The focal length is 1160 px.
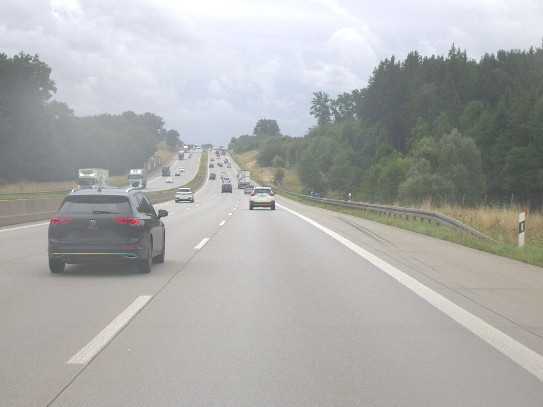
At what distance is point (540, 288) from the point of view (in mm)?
17504

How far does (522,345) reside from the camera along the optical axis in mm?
11266

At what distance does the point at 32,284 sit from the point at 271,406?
9.90 metres

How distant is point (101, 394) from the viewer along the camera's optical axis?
331 inches

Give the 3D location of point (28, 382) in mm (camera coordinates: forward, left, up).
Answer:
(8995, 1883, -1374)

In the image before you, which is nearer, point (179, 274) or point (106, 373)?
point (106, 373)

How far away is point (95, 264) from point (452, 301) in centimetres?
523

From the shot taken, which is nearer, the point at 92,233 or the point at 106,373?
the point at 106,373

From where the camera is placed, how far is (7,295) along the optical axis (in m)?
16.0

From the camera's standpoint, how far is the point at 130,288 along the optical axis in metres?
17.0

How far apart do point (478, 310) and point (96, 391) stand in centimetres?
698

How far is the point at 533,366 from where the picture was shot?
1002 cm

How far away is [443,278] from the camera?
19212 mm

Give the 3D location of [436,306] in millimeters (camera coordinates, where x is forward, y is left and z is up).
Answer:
(15009, -2133, -1313)

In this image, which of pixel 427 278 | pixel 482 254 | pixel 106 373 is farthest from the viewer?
pixel 482 254

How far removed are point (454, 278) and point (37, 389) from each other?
11.6 meters

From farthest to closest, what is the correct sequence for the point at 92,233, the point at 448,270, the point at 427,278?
the point at 448,270 → the point at 427,278 → the point at 92,233

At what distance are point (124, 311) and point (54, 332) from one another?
2.10 meters

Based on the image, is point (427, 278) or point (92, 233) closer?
point (92, 233)

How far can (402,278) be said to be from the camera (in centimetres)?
1928

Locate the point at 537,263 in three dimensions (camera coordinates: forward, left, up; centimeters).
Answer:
(2309, -527, -119)

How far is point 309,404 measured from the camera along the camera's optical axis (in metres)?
8.17

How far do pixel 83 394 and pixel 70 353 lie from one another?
85.5 inches
